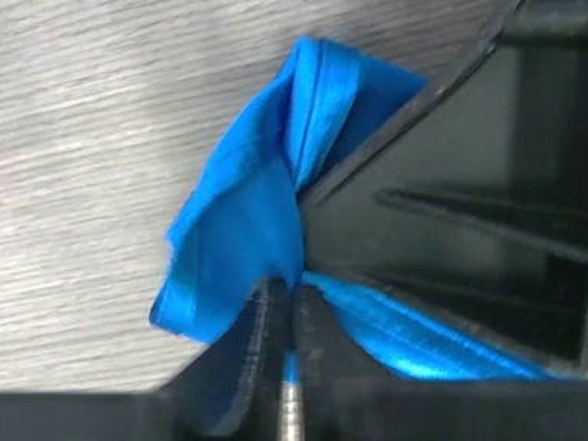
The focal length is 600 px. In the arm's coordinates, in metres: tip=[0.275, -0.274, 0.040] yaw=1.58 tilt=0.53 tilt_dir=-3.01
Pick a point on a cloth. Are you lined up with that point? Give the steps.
Cloth: pixel (236, 235)
Spot straight below the gripper: (296, 254)
Offset right in the picture ≈ -0.013 m
Offset up in the picture ≈ 0.016 m
Picture right, in the arm's axes = (cos(yaw), sin(yaw)) = (cos(1.58), sin(1.58)) = (-0.009, 1.000)
Picture up, in the arm's axes = (-sin(yaw), cos(yaw)) = (-1.000, -0.009)
Move = offset right · picture right + offset up · picture up = -0.013 · (-0.009, 1.000) + 0.016 · (-1.000, -0.009) = (-0.016, -0.013) m
Goal = tip + move = (0.275, -0.274) + (-0.016, -0.013) = (0.259, -0.287) m
Distance to move = √((-0.016)² + (-0.013)²) = 0.021 m
Lined up (within 0.02 m)? 0.021 ≥ 0.02, so no
